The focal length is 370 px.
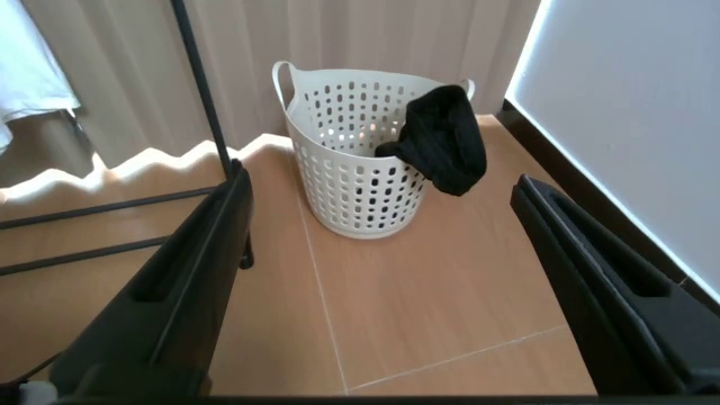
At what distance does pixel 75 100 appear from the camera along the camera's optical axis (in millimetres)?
874

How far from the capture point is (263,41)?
102.8cm

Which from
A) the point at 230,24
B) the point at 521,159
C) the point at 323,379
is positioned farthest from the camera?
the point at 521,159

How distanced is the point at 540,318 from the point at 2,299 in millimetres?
1274

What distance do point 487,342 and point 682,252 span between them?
1.738ft

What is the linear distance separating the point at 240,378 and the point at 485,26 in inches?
48.10

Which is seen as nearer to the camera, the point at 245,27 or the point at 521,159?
the point at 245,27

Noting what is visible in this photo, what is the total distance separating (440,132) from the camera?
76.2 cm

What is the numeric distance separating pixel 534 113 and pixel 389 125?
0.56 meters

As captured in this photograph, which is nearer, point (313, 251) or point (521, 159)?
point (313, 251)

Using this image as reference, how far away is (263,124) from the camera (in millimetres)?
1246

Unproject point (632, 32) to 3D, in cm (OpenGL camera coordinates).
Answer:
(68.8, 42.6, -90.1)

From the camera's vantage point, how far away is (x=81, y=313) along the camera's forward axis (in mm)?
822

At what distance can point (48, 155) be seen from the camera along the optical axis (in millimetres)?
1065

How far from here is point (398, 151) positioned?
74.3 centimetres

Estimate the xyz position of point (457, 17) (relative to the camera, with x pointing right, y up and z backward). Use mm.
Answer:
(305, 573, -1123)

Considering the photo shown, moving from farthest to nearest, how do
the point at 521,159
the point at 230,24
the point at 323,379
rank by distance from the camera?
the point at 521,159 > the point at 230,24 > the point at 323,379

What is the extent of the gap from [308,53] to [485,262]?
0.78 m

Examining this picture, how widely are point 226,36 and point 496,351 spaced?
3.400ft

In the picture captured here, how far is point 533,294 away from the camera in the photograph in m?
0.91

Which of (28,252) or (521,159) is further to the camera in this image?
(521,159)

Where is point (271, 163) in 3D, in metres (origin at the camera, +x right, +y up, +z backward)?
(-0.295, 0.128, -1.225)

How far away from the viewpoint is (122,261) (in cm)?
92.4
